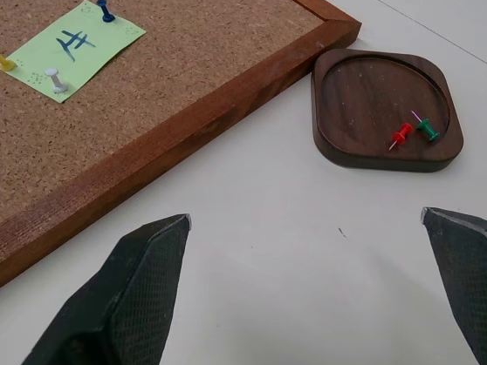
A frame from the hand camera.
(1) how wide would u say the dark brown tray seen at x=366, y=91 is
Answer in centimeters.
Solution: 9.1 centimeters
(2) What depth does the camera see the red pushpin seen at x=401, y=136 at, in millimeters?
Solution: 191 millimeters
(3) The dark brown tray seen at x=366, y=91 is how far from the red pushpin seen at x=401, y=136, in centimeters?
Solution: 4.2 centimeters
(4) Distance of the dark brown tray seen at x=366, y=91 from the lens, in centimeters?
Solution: 21.5 centimeters
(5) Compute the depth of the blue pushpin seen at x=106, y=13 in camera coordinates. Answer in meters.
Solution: 0.219 meters
